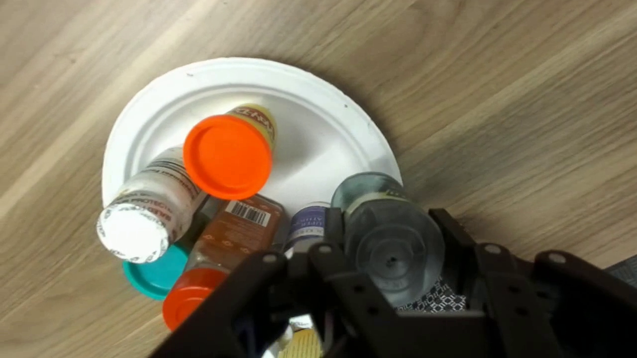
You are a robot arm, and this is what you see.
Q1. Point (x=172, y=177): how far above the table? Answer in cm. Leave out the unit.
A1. 5.2

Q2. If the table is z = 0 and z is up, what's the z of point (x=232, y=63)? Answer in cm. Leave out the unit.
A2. 2.3

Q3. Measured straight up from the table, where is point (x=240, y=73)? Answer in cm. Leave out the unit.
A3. 2.3

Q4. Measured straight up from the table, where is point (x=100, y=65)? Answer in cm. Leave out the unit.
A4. 0.0

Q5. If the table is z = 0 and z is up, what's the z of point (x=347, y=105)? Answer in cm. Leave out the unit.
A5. 2.1

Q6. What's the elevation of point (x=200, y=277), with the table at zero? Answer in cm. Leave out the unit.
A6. 10.0

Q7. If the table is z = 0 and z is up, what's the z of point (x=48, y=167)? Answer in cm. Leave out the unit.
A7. 0.0

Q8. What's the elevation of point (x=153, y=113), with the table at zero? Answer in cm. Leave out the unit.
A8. 2.2

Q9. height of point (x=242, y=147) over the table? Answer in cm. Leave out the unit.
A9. 5.4

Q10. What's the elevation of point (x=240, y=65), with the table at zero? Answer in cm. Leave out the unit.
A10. 2.4

